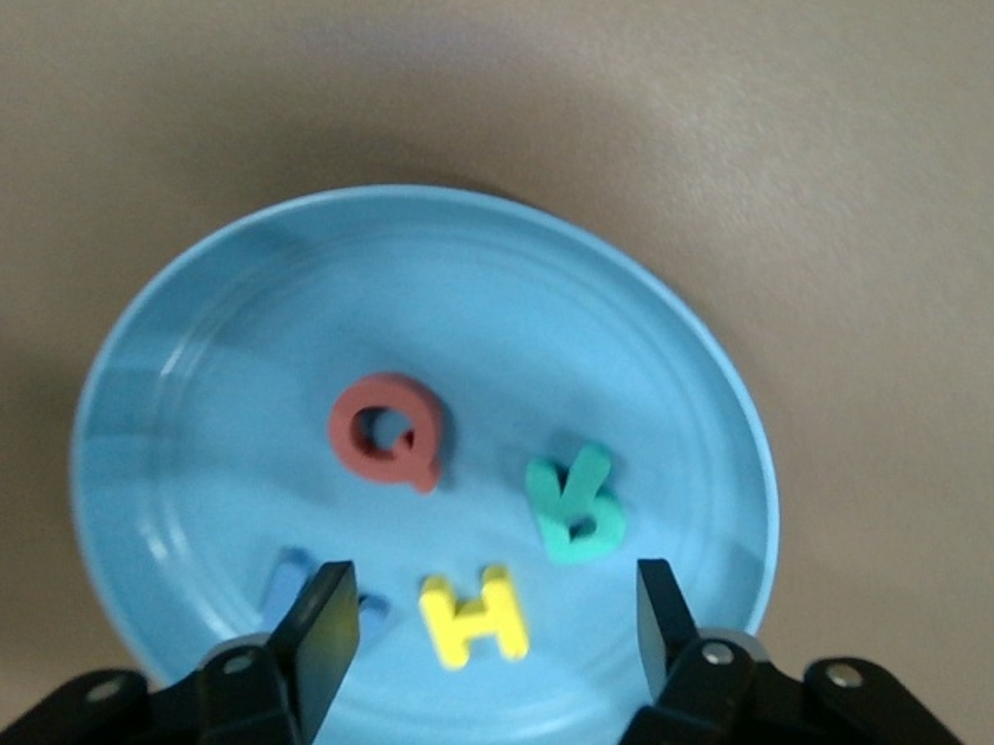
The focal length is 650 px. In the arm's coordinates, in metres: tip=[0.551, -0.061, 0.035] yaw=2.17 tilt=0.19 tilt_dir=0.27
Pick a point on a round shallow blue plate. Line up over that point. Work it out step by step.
Round shallow blue plate: at (553, 347)
Where the gripper would land: (509, 507)
Error right in the picture ≈ 0.013 m
Error up in the picture ≈ 0.051 m
Picture right, in the arm's axes = (cos(yaw), sin(yaw)) = (cos(2.17), sin(2.17)) = (-0.564, 0.826)
Picture up, in the arm's axes = (-sin(yaw), cos(yaw)) = (-0.826, -0.564)
Move = error right × picture right + error up × picture up = 0.013 × (-0.564, 0.826) + 0.051 × (-0.826, -0.564) = (-0.049, -0.018) m
Target = tip + move = (0.551, -0.061) + (-0.049, -0.018) = (0.502, -0.079) m
Length of the move = √((-0.049)² + (-0.018)²) = 0.052 m
Lined up already (within 0.02 m)? 0.052 ≥ 0.02, so no
